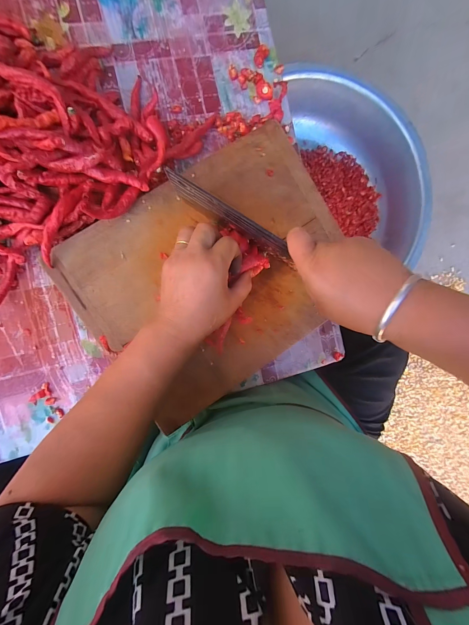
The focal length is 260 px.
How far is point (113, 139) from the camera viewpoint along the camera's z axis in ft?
1.005

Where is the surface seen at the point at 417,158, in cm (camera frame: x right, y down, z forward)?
(49.5, -41.8, 71.0)

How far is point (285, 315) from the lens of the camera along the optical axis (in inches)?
13.75

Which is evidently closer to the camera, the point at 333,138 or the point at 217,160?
the point at 217,160

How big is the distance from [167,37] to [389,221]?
28.60 inches

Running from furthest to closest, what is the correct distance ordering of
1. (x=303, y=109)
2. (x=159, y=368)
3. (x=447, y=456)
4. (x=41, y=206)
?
1. (x=447, y=456)
2. (x=303, y=109)
3. (x=41, y=206)
4. (x=159, y=368)

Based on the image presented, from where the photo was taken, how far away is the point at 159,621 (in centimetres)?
11.4

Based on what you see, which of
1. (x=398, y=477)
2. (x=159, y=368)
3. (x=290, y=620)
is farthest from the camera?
(x=159, y=368)

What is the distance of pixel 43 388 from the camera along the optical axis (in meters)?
0.328

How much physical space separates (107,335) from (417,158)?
0.883 metres

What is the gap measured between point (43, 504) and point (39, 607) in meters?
0.075

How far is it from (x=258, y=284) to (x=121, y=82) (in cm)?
30.7

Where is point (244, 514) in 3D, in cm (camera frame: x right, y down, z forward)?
(0.5, 11.0, 14.2)

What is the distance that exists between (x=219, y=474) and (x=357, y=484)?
88 mm

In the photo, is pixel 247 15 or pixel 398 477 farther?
pixel 247 15

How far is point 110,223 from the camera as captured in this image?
0.308 meters

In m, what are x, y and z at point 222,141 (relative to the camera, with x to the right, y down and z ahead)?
(-0.016, -0.227, 0.348)

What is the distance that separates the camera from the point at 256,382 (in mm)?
368

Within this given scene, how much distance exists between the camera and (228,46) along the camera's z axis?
0.346 meters

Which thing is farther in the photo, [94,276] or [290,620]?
[94,276]

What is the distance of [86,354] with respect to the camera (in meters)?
0.334

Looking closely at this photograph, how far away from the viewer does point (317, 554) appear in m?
0.122

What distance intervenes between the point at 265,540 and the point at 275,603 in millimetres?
31
